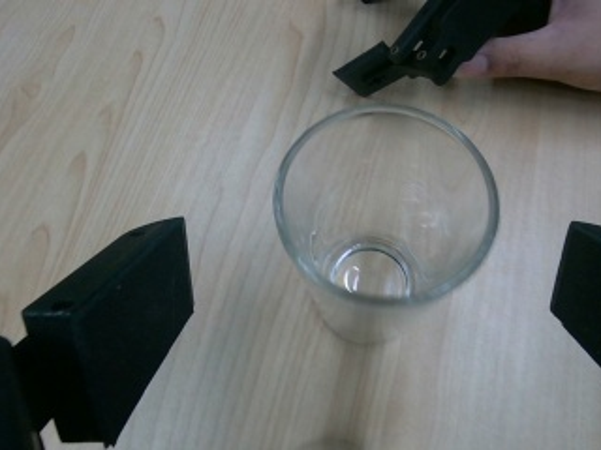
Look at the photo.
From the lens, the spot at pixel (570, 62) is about 20 cm away.
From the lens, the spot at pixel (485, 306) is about 20 cm away.
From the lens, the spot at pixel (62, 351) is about 6 cm away.
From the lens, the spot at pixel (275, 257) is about 23 cm away.
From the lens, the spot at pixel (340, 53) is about 27 cm away.
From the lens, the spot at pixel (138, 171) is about 26 cm away.
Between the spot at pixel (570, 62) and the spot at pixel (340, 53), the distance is 14 cm.
